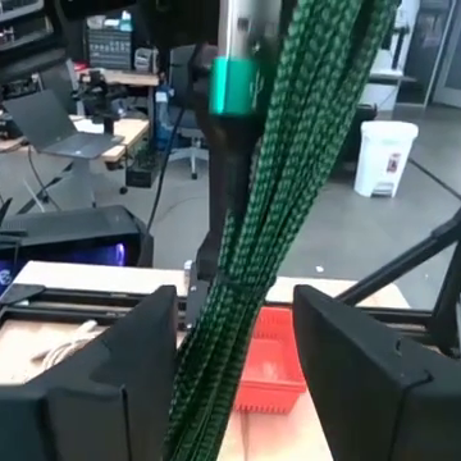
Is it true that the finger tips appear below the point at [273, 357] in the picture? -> no
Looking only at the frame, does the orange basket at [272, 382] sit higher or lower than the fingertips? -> lower
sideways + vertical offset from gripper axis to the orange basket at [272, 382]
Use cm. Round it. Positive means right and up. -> [8, -29]
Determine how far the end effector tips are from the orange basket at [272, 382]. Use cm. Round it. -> 44
